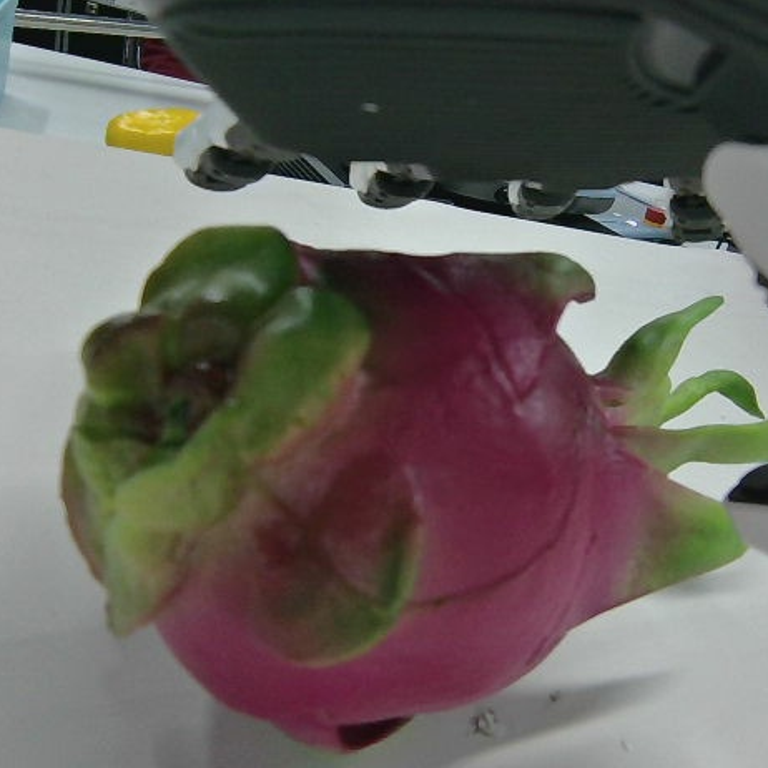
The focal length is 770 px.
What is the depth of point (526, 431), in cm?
13.8
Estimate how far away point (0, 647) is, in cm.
17.0
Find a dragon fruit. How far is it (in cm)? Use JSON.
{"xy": [351, 472], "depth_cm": 11.7}
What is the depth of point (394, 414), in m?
0.122
